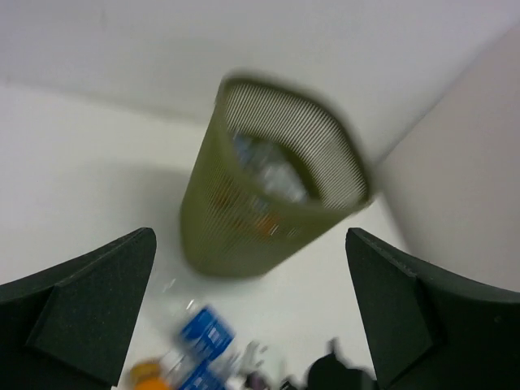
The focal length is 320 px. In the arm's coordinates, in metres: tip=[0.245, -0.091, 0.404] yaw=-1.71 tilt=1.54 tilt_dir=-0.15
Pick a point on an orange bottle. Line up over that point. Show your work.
Orange bottle: at (145, 373)
Where the gripper would land: (137, 365)
Offset right in the picture ≈ 0.011 m
Offset up in the picture ≈ -0.011 m
Picture right, in the arm's axes = (cos(yaw), sin(yaw)) = (cos(-1.71), sin(-1.71)) = (-0.139, -0.990)
Picture up, in the arm's axes = (-sin(yaw), cos(yaw)) = (0.990, -0.139)
Move = offset right × picture right + offset up × picture up = 0.011 × (-0.139, -0.990) + (-0.011) × (0.990, -0.139) = (-0.012, -0.009) m
Target = tip + move = (0.245, -0.091) + (-0.012, -0.009) = (0.233, -0.100) m
Distance to move = √((-0.012)² + (-0.009)²) = 0.015 m
Already lined up (within 0.02 m)? 0.015 < 0.02, so yes
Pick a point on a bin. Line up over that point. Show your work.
Bin: at (240, 229)
Where the gripper would land: (137, 365)
Offset right in the picture ≈ 0.081 m
Offset up in the picture ≈ 0.149 m
Picture right, in the arm's axes = (cos(yaw), sin(yaw)) = (cos(-1.71), sin(-1.71)) = (-0.139, -0.990)
Picture up, in the arm's axes = (-sin(yaw), cos(yaw)) = (0.990, -0.139)
Move = offset right × picture right + offset up × picture up = 0.081 × (-0.139, -0.990) + 0.149 × (0.990, -0.139) = (0.136, -0.101) m
Target = tip + move = (0.245, -0.091) + (0.136, -0.101) = (0.381, -0.192) m
Distance to move = √(0.136² + (-0.101)²) = 0.169 m
Already lined up (within 0.02 m)? 0.169 ≥ 0.02, so no
